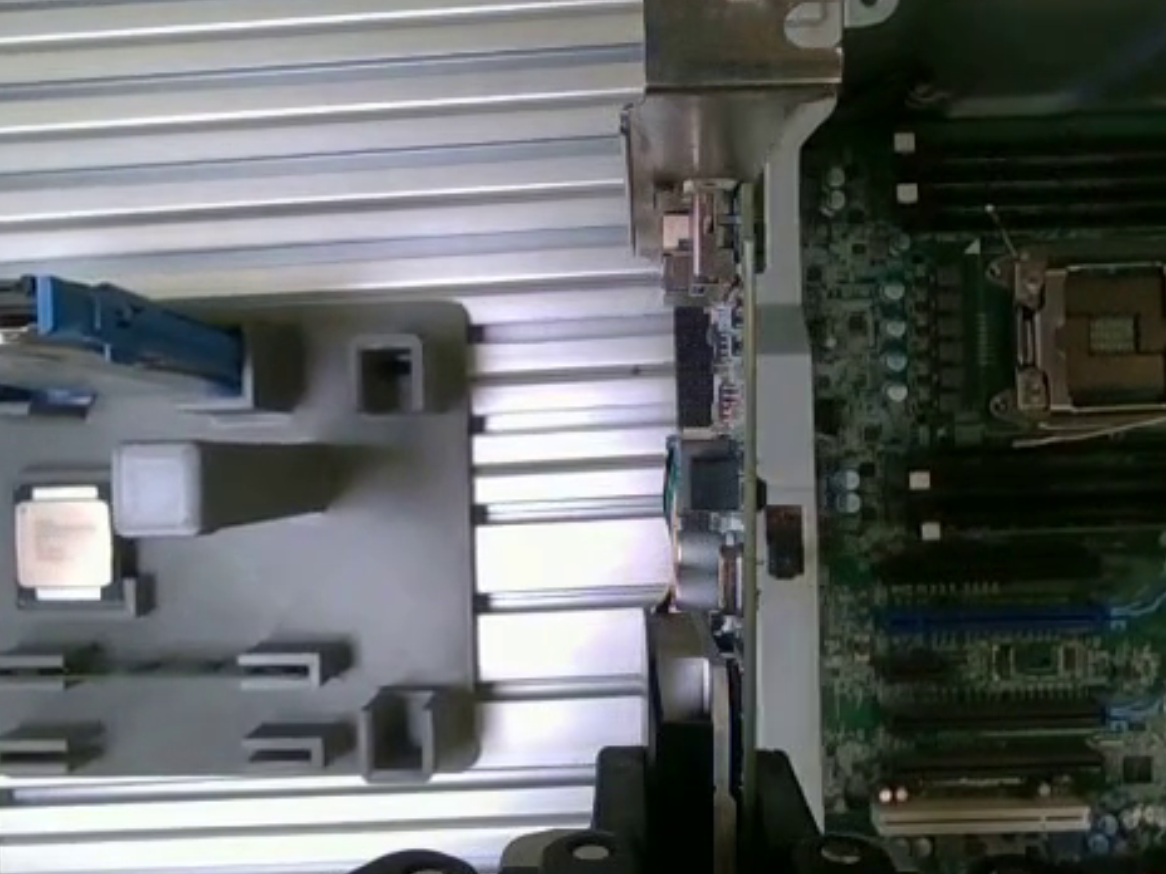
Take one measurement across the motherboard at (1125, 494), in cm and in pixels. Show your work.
True size ≈ 30.4 cm
Opposite edges: (1112, 116), (1139, 849)
Apparent size = √((1139 − 1112)² + (849 − 116)²) = 733 px
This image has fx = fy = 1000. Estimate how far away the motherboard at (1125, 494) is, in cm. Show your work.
Depth = focal length × true size / apparent size = 1000 × 30.4 / 733 = 41.5 cm
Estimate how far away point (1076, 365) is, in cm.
40.5
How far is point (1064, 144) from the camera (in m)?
0.405
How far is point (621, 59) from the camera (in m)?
0.428
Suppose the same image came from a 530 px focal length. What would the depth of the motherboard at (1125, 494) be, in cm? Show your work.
Depth = focal length × true size / apparent size = 530 × 30.4 / 733 = 22.0 cm
